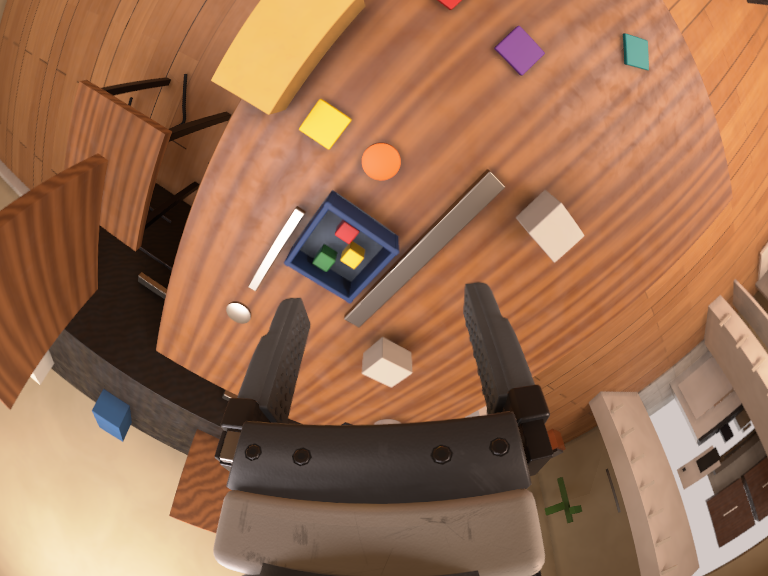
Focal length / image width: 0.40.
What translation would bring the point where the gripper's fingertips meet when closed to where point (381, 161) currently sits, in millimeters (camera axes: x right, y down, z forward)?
(-3, -169, 236)

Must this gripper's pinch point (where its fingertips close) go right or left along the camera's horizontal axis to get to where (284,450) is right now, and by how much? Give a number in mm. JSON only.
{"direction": "left", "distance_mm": 23}

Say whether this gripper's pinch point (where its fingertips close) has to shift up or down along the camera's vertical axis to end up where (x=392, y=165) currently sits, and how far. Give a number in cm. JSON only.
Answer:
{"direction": "up", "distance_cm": 16.5}

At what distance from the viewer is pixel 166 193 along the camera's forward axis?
113.2cm

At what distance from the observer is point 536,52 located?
0.870 ft

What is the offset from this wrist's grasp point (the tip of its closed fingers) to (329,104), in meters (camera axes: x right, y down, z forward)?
(-0.067, -0.233, 0.193)

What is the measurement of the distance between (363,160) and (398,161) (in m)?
0.045

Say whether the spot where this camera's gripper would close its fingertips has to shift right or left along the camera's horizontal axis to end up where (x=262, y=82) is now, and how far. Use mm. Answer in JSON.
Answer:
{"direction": "left", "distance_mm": 131}

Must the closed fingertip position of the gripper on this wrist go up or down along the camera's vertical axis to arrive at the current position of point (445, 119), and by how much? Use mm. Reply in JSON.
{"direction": "up", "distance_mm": 220}

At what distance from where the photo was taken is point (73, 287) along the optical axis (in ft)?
1.574

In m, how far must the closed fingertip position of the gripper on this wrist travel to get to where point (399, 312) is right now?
0.408

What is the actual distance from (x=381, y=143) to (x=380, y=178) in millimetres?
47

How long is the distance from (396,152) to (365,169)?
46 mm

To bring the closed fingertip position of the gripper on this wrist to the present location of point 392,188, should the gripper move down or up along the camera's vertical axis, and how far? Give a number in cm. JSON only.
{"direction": "up", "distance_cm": 14.3}

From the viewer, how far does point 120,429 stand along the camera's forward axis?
0.695 metres

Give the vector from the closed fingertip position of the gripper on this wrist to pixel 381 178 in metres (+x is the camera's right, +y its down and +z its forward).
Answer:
(-0.003, -0.151, 0.252)

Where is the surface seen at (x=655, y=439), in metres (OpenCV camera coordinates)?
(2.573, 1.436, 1.802)

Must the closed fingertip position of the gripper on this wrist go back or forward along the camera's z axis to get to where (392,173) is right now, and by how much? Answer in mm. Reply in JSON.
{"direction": "forward", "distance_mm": 247}

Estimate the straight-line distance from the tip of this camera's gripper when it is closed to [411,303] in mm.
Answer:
395

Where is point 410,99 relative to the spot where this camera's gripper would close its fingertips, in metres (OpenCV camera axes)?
(0.033, -0.240, 0.194)
